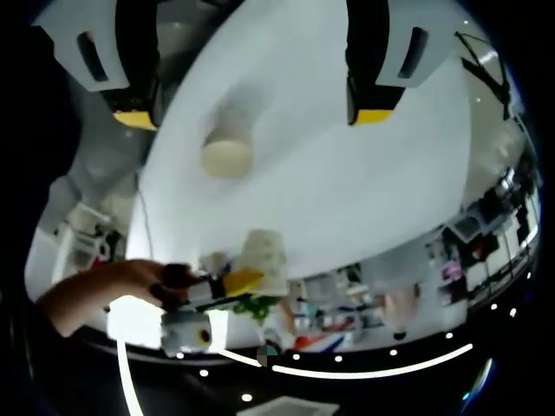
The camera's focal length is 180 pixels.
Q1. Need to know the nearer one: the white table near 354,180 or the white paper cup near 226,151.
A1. the white paper cup

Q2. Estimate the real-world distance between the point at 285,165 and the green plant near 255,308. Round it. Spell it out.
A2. twenty-six inches

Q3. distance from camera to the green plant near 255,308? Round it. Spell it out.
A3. twenty-nine inches

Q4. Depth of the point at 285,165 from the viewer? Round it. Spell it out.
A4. fifteen inches

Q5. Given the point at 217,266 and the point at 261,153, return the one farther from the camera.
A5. the point at 217,266

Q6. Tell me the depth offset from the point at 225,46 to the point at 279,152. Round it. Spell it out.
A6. six inches

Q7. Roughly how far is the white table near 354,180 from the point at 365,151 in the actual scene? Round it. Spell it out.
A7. four inches

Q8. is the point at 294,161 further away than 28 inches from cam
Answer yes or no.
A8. no

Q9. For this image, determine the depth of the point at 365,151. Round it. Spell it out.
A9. thirteen inches

